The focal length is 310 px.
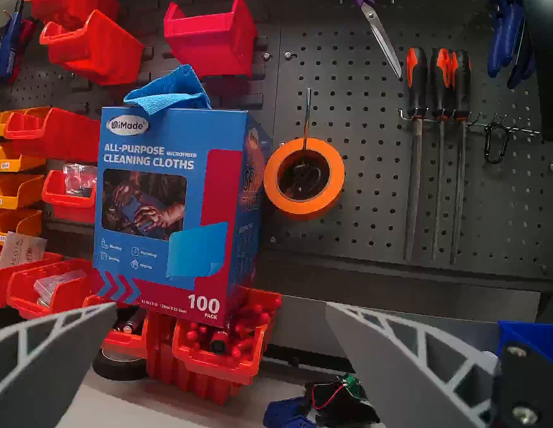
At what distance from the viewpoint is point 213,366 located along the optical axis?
1.081 ft

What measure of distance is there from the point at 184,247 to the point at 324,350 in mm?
283

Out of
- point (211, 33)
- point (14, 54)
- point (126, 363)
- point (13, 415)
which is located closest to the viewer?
point (13, 415)

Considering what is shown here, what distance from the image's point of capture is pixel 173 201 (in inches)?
12.93

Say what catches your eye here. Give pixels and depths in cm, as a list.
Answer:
- pegboard [370, 132]: 48.7 cm

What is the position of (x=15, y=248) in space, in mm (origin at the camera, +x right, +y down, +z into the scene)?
(-461, 61, 458)

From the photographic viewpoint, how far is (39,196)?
0.564m

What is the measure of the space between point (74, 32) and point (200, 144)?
298 mm

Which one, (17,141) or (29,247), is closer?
(17,141)

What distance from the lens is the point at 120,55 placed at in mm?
482

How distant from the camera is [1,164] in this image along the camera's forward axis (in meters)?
0.512

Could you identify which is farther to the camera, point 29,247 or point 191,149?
point 29,247

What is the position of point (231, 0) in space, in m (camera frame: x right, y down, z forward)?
(-0.072, -0.380, 0.518)

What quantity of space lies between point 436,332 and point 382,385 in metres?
0.020

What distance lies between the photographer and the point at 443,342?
7.5 centimetres

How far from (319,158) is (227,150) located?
0.183 metres

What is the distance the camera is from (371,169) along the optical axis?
0.486 m

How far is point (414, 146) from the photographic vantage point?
462mm
